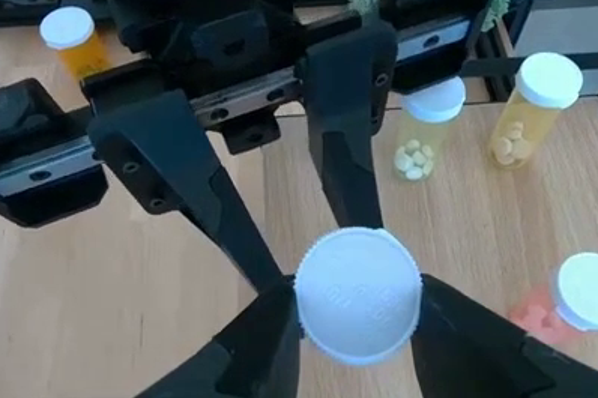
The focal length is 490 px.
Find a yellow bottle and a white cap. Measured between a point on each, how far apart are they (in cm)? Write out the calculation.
Yellow bottle: at (531, 105), depth ~ 22.0 cm
White cap: at (356, 293), depth ~ 8.8 cm
Offset across the image ~ 11.2 cm
Depth offset = 22.0 - 8.8 = 13.2 cm
Straight-line distance = sqrt(offset across the image**2 + depth offset**2) = sqrt(11.2**2 + 13.2**2) = 17.3 cm
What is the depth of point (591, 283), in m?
0.166
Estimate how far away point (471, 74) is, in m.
0.256
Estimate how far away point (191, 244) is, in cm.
40.1
